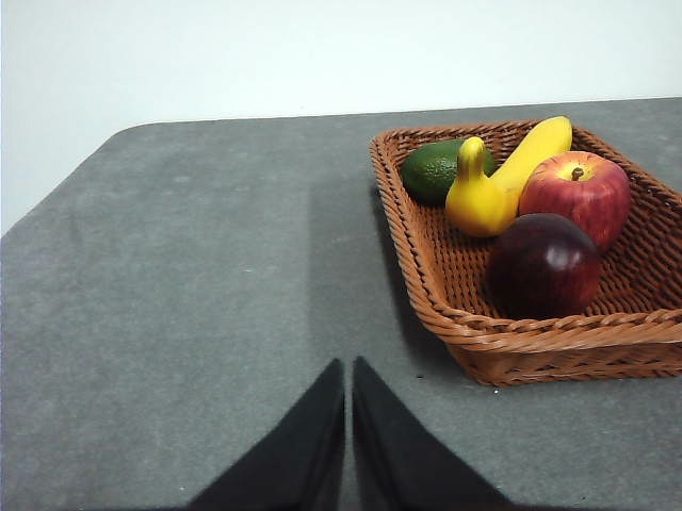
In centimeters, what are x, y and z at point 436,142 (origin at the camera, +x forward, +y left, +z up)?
(45.1, -8.1, 10.7)

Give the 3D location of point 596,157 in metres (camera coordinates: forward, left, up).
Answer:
(0.340, -0.173, 0.070)

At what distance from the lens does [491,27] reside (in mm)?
665

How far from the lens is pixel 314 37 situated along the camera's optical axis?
0.655 meters

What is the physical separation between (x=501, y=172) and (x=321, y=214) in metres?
0.164

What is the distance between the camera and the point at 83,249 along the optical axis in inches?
16.05

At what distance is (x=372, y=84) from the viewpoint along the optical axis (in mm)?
695

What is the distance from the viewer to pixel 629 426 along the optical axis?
24.7 centimetres

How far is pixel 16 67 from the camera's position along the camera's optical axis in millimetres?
642

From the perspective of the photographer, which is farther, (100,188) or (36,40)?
(36,40)

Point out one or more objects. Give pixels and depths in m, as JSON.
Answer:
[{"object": "green avocado", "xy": [437, 169], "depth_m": 0.407}, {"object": "yellow banana", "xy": [506, 181], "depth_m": 0.359}, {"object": "wicker basket", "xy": [458, 320], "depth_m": 0.223}, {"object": "red apple", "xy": [575, 192], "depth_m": 0.313}, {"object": "plum", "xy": [544, 265], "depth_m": 0.264}]

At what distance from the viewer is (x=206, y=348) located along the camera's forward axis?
0.994 feet

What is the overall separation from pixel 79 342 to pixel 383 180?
0.770ft

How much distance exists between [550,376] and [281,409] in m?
0.146

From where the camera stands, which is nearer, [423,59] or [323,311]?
[323,311]

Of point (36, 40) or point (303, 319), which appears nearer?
point (303, 319)

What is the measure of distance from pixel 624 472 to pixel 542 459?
3.7cm

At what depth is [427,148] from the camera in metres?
0.423
